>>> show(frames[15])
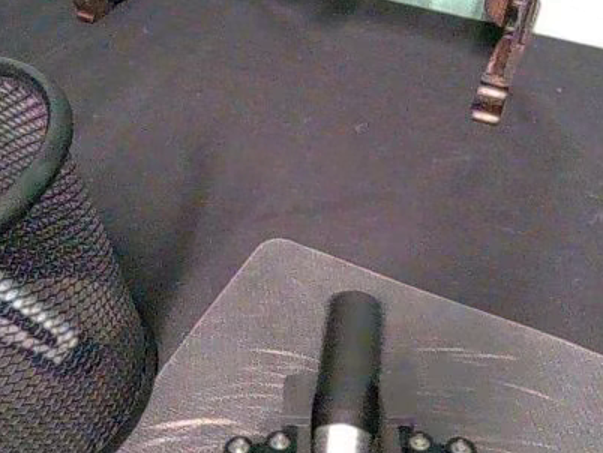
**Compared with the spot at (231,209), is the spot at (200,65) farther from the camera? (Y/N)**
Y.

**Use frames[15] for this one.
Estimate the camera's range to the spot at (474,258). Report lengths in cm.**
22.8

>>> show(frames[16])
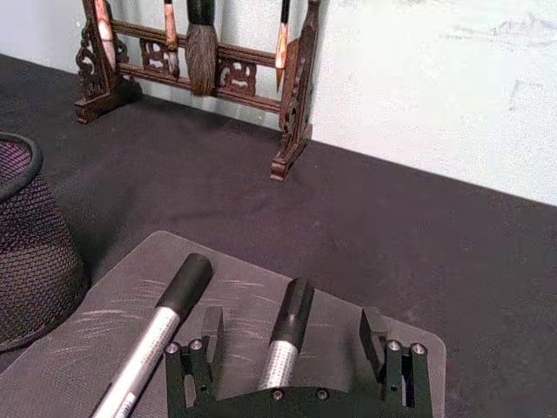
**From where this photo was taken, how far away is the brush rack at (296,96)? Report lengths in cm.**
31.8

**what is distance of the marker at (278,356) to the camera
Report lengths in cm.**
18.8

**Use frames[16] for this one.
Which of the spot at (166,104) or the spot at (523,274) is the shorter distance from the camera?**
spot at (523,274)

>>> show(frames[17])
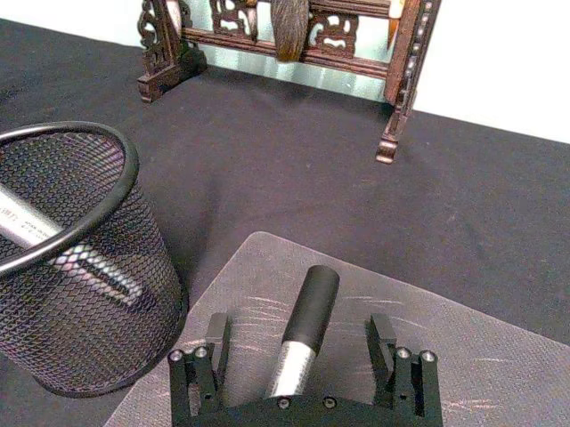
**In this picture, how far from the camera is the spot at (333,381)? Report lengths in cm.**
16.8

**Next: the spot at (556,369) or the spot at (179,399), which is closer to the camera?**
spot at (179,399)

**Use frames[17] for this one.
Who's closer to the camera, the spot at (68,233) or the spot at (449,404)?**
spot at (68,233)

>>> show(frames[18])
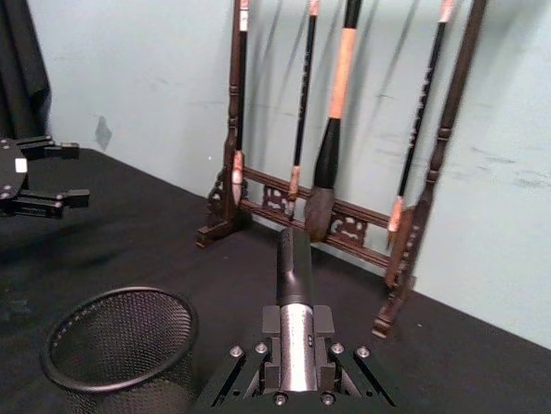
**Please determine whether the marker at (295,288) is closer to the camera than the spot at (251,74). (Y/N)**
Y.

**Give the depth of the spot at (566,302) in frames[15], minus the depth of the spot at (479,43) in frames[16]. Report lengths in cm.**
-9.0

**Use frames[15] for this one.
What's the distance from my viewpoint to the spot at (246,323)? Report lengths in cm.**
21.0

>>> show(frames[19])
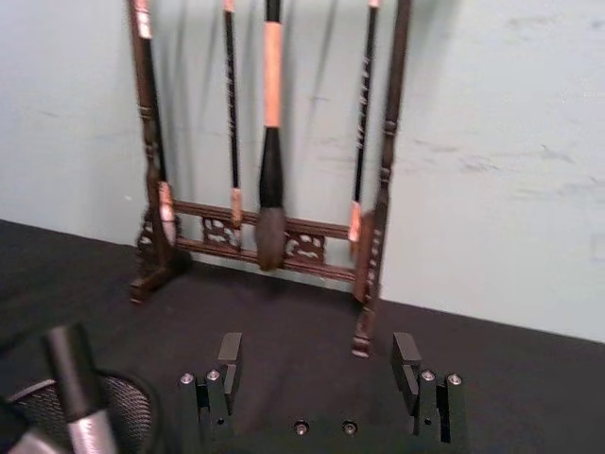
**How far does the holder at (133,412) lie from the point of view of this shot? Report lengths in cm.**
19.6

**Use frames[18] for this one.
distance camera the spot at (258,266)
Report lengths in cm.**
46.2

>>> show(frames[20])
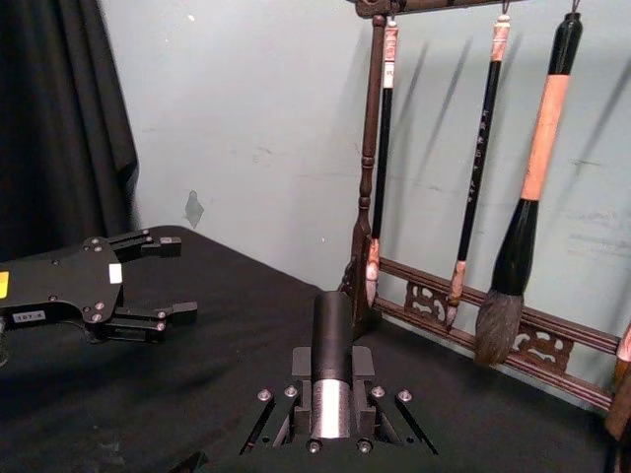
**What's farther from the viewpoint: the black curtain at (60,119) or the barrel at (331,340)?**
black curtain

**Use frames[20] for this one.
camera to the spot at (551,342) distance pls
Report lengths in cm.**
30.2

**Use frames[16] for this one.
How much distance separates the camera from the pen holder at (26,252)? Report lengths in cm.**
17.7

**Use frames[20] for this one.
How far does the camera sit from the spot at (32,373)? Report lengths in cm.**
38.2

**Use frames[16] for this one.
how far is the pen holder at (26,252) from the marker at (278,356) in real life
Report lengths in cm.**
14.5

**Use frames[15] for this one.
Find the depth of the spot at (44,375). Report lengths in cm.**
14.5

